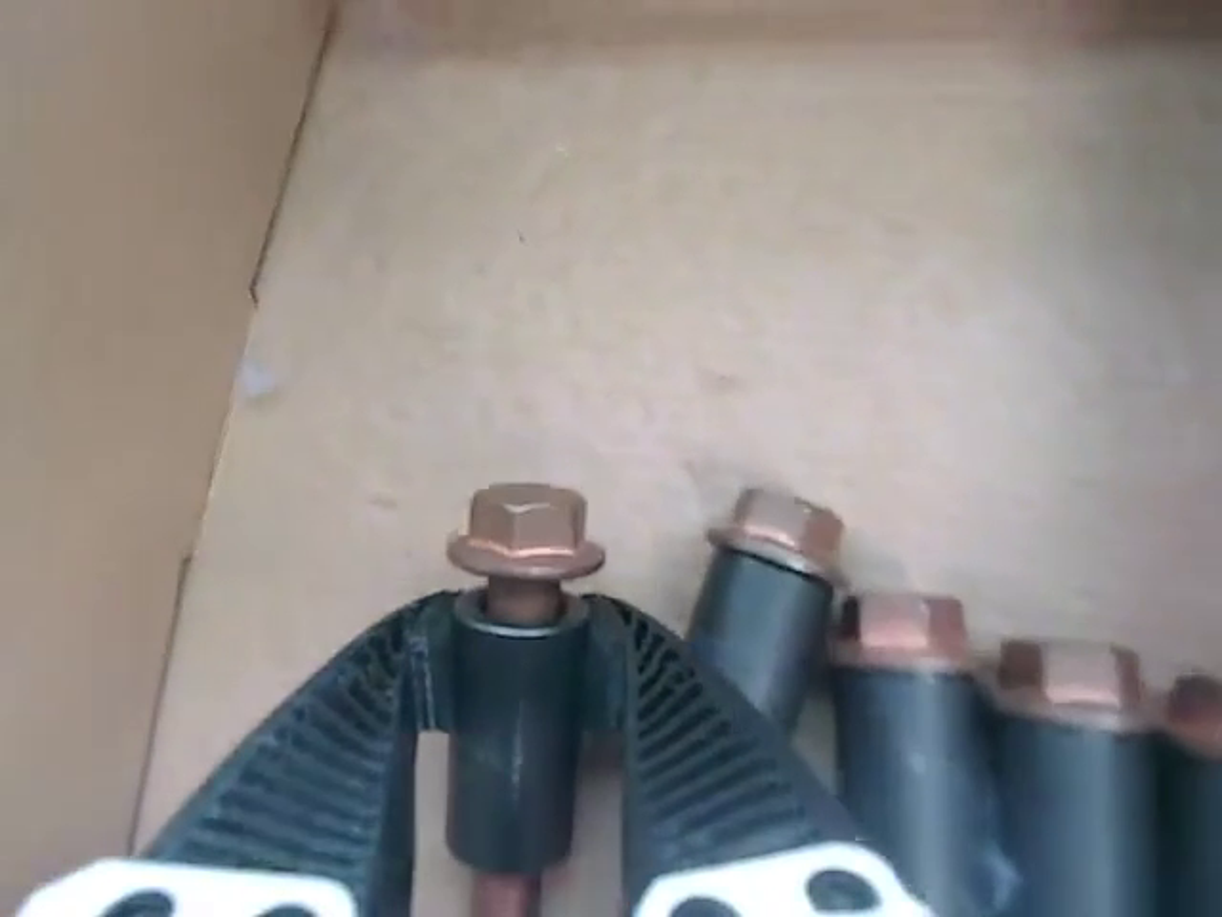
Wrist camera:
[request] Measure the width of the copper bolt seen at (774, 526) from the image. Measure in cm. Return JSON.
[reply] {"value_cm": 1.1}
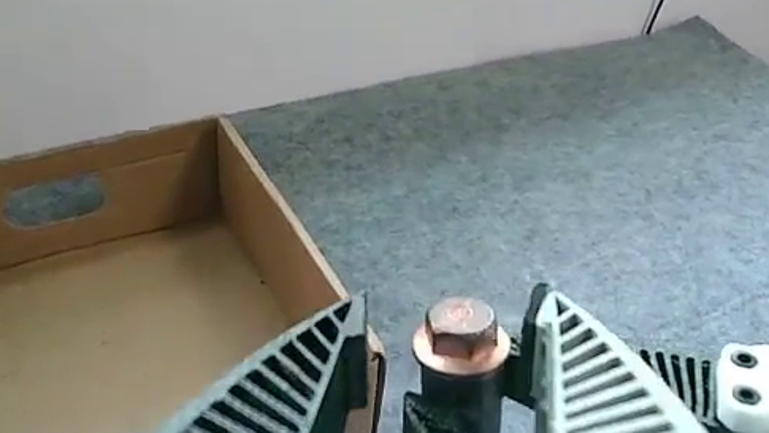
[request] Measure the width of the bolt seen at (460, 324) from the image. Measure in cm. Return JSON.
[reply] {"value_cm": 1.4}
